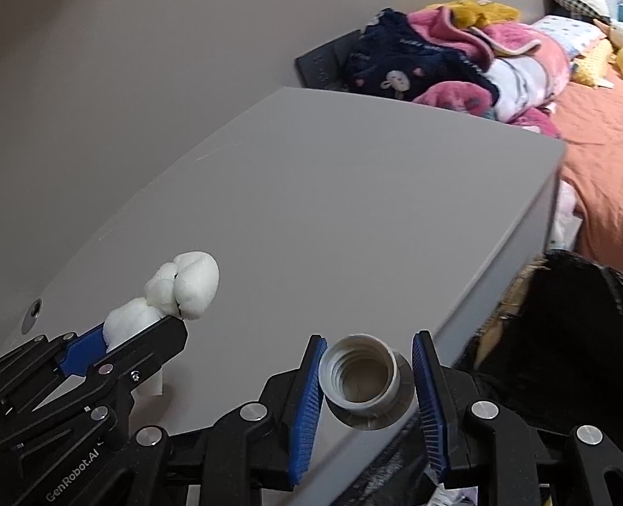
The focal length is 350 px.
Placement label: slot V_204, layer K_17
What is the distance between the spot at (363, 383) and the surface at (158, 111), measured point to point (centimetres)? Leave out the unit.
53
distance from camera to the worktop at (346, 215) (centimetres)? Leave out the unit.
30
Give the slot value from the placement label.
The slot on the placement label is V_204.
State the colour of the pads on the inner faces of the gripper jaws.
The pads on the jaws are blue.
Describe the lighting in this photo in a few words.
Dim, soft indoor lighting.
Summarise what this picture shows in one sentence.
Black gripper jaws with blue pads are around a round, pale threaded object near the edge of a grey tabletop, with a white lumpy object on the left and a bed with piled clothes in the background.
